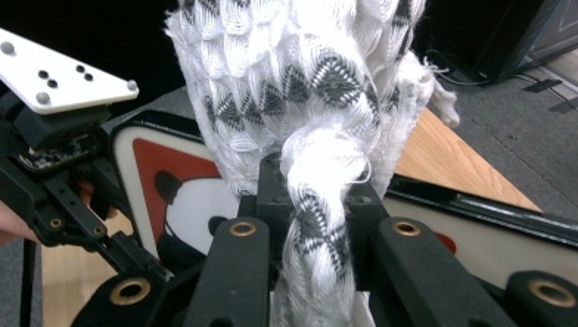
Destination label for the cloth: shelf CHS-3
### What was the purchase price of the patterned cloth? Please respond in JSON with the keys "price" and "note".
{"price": null, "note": "The price cannot be determined from the photo."}

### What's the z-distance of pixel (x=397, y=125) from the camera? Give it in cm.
Approximately 8 cm.

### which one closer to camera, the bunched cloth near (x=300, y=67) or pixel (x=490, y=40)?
The bunched cloth near (x=300, y=67).

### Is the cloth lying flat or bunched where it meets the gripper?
Bunched together.

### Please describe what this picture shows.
A black gripper holds a white cloth with a dark grey pattern above a wooden surface, with a panda picture on a red background visible behind it.

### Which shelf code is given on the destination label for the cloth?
CHS-3

